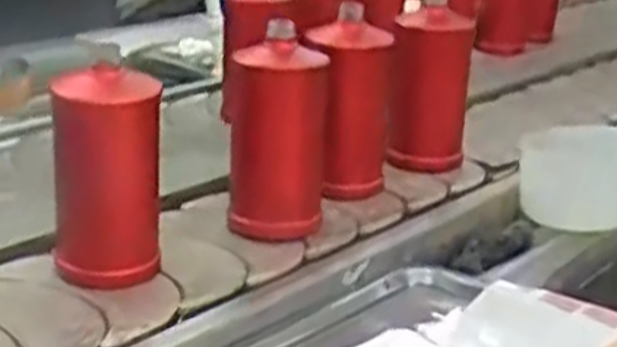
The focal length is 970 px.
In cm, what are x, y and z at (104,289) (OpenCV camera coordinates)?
(-17.0, 9.6, 79.9)

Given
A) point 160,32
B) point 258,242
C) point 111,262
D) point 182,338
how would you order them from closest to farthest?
point 182,338
point 111,262
point 258,242
point 160,32

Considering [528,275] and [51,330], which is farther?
[528,275]

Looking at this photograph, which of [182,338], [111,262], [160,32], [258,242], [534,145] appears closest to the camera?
[182,338]

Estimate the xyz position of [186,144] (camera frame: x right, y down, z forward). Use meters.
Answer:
(-0.144, -0.035, 1.144)

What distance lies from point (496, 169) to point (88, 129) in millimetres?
548

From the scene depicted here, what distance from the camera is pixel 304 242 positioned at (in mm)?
883

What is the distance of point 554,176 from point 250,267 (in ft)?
1.48

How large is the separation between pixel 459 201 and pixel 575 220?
0.29 metres

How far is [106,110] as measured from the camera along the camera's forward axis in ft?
2.39

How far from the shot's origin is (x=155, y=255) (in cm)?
82.2

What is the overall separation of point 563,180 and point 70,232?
2.075 ft

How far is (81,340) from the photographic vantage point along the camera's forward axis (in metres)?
0.70

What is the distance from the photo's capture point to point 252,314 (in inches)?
29.52

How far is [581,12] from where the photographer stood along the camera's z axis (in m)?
2.47

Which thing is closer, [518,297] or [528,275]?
[518,297]

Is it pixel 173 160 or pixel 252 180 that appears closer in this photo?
pixel 252 180

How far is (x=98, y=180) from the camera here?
2.501 ft

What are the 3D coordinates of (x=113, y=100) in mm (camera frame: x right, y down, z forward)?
(-150, -56, 742)

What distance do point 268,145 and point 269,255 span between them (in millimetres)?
107

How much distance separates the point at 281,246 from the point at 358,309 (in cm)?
9.6

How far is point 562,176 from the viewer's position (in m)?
1.15

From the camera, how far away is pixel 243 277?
825mm
